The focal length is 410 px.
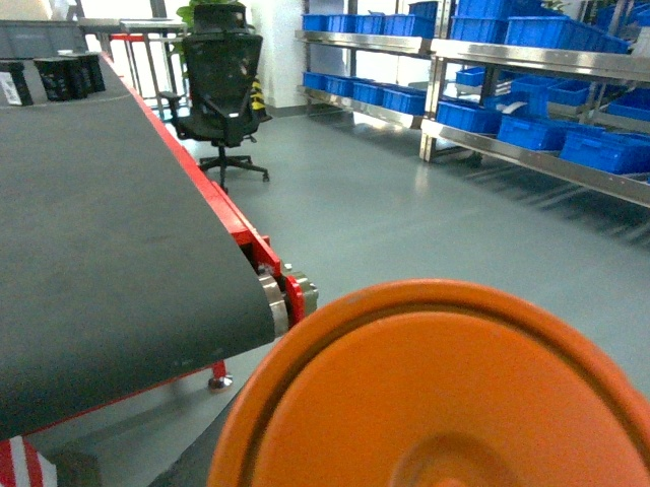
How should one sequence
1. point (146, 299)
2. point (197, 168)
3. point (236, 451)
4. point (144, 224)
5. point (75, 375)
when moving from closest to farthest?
1. point (236, 451)
2. point (75, 375)
3. point (146, 299)
4. point (144, 224)
5. point (197, 168)

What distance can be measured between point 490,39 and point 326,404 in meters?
2.96

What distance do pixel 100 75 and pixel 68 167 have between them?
942 mm

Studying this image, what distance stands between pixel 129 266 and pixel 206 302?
13.5cm

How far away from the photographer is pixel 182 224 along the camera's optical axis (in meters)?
0.63

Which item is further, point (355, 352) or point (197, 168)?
point (197, 168)

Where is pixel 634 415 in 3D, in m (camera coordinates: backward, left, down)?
(-0.081, -0.060, 0.032)

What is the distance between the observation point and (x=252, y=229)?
0.61 meters

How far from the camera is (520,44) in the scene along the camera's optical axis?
2378mm

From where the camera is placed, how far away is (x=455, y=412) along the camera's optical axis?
8.9 cm

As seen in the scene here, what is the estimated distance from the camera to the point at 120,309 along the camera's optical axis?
17.84 inches

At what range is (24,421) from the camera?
0.39m

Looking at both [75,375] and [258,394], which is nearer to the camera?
[258,394]

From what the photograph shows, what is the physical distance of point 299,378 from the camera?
0.299 feet

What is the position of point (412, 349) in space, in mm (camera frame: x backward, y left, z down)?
(-94, -18, 22)

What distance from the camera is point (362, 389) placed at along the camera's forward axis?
0.299 ft

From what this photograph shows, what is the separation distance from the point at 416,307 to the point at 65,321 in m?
0.46

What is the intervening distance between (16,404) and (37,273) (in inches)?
7.56

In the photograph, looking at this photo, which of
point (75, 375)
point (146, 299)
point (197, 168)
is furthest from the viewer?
point (197, 168)

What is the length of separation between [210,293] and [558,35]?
2500 millimetres

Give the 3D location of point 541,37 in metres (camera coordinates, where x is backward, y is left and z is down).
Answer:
(-2.265, -1.168, -1.208)

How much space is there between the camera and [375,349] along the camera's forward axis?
9.4 cm

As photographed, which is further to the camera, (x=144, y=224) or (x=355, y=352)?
(x=144, y=224)
